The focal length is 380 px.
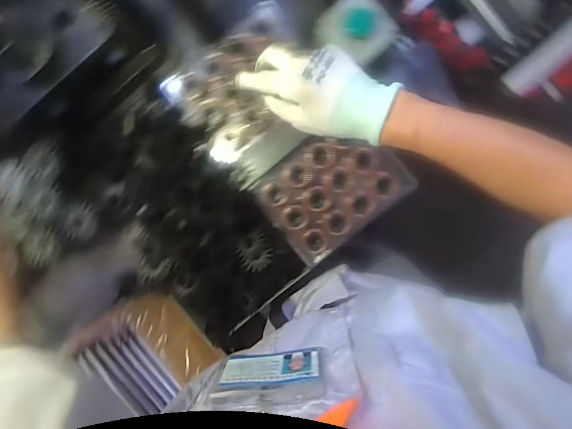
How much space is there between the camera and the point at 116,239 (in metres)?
0.610

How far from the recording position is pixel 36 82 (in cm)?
48.1

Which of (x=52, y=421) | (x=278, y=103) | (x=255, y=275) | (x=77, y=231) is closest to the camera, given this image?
(x=52, y=421)

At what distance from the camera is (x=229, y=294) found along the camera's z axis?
2.053ft

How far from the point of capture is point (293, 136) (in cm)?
59.6

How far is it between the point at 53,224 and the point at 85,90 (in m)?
0.199

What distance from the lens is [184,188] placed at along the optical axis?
1.757ft

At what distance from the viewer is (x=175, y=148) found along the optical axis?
525 millimetres

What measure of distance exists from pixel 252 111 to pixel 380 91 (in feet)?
0.811

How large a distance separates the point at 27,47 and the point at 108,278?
0.355m

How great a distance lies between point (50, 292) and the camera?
0.645m

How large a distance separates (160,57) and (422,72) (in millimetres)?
639

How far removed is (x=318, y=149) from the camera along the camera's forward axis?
0.581 m

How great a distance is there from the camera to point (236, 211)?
1.860ft

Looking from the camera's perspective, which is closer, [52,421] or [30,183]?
[52,421]

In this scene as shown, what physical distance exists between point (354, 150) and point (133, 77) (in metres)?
0.347

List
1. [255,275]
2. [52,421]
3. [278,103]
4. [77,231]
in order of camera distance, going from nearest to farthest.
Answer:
[52,421]
[278,103]
[77,231]
[255,275]

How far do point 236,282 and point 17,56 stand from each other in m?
0.417

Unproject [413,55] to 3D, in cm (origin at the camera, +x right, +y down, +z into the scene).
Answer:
(30.7, -38.3, 92.6)

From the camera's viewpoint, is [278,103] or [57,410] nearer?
[57,410]

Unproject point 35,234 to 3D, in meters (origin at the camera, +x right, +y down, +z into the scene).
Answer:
(-0.353, 0.028, 0.541)

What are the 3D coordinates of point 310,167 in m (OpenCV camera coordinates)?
(0.037, -0.072, 0.583)

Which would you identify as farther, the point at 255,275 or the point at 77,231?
the point at 255,275
